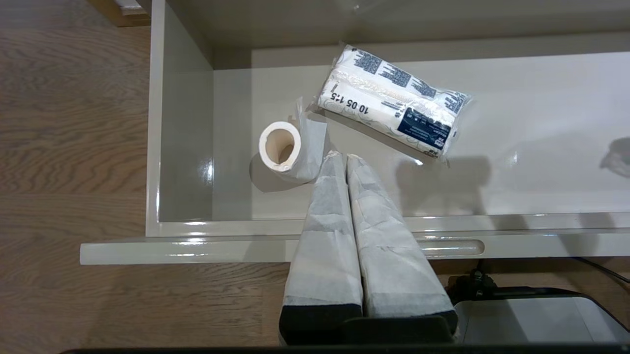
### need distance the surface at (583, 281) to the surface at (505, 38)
approximately 71.0 cm

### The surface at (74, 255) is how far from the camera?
approximately 87.9 cm

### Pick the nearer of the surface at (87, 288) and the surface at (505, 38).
the surface at (505, 38)

